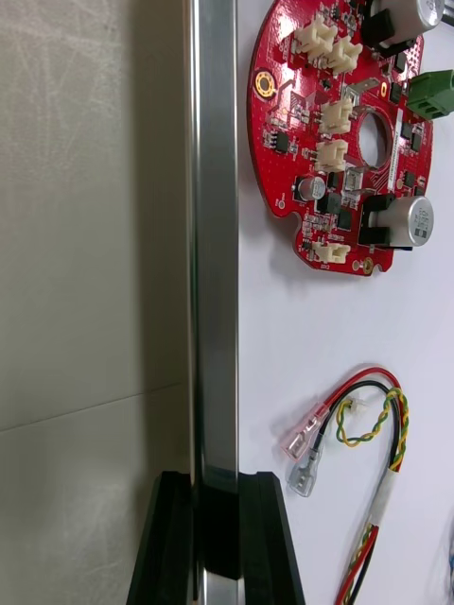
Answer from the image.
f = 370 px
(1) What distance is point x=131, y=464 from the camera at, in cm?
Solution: 10.6 cm
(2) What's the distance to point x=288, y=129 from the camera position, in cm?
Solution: 11.7 cm
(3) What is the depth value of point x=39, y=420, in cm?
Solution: 9.3 cm
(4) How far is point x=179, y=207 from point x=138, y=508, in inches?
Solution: 3.5 in
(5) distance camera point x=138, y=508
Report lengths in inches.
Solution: 4.3 in
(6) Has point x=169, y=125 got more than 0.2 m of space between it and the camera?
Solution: no
